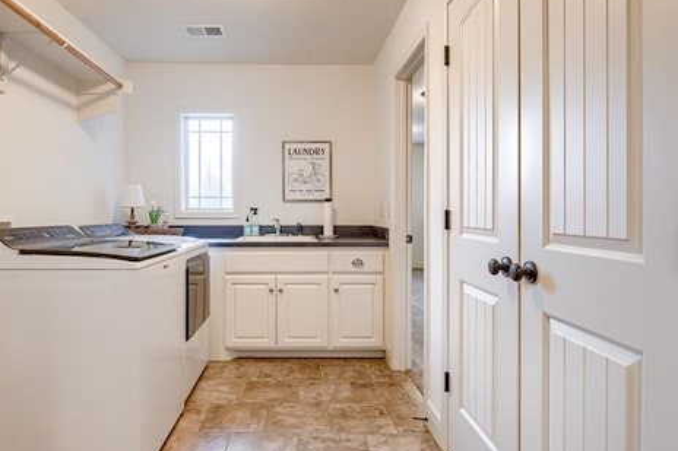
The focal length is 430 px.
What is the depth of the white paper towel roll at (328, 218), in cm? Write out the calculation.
Edges: (328, 198), (328, 239)
Actual span ≈ 32.4 cm
Apparent span = 239 - 198 = 41 px
Depth = focal length · actual span / apparent span = 430 · 32.4 / 41 = 339.8 cm
